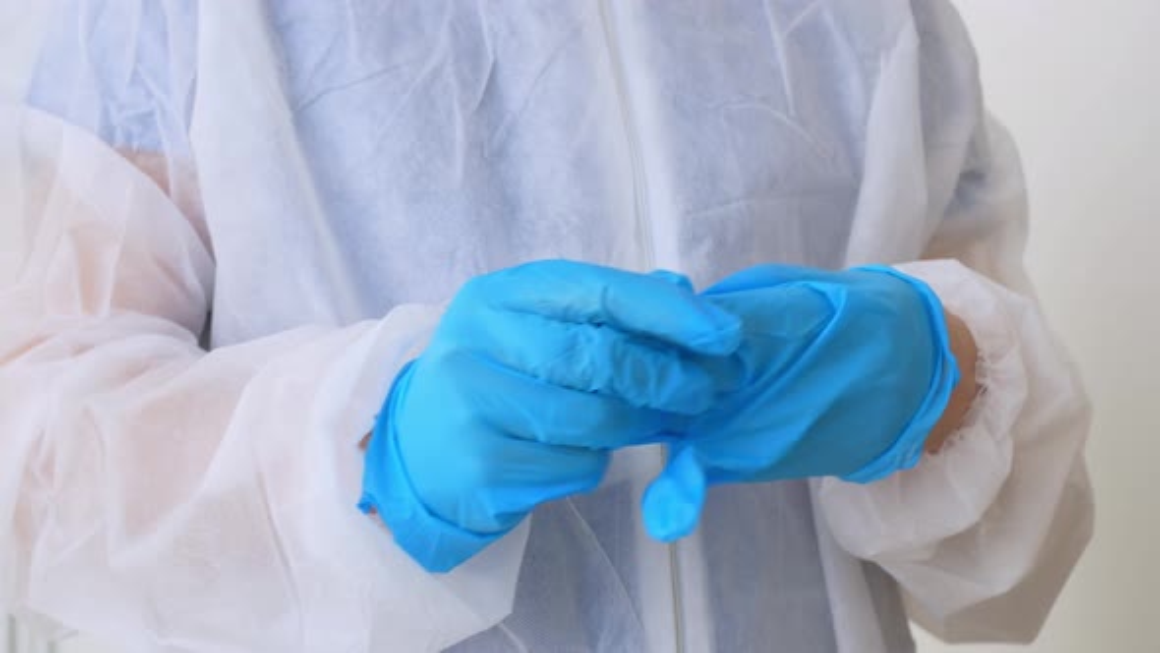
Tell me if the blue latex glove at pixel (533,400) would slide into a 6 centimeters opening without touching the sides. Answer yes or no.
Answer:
no
